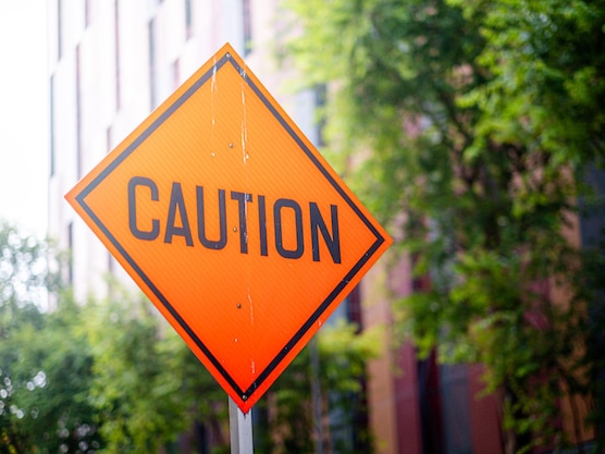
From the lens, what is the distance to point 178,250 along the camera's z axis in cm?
363

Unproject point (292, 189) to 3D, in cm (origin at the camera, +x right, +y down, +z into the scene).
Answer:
(-4, -16, 400)

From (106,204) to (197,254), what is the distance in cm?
40

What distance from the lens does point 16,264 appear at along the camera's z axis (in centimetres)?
1929

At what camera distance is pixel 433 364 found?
17404 millimetres

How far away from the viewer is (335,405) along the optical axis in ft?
53.6

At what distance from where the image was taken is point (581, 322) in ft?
39.4

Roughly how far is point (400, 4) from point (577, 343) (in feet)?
17.0

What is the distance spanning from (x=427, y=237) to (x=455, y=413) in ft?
14.0

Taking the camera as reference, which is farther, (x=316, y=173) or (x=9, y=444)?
(x=9, y=444)

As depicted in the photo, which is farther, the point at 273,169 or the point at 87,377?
the point at 87,377

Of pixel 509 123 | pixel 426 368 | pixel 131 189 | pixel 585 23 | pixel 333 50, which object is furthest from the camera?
pixel 426 368

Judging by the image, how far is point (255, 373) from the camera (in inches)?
143

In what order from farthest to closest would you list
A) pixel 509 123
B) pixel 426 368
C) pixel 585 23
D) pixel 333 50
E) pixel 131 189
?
1. pixel 426 368
2. pixel 333 50
3. pixel 509 123
4. pixel 585 23
5. pixel 131 189

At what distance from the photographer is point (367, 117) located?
13480 millimetres

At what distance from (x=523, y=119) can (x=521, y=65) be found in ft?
10.4

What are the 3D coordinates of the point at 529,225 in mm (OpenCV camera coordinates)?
(3063, -15, 12458)

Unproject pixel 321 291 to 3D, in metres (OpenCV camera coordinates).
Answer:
(0.08, 0.27, 3.94)

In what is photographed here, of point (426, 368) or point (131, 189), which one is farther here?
point (426, 368)

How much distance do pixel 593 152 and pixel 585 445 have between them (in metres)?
7.02

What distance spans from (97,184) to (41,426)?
43.2 feet

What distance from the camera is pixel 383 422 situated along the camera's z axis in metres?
18.0

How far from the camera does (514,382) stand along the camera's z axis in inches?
465
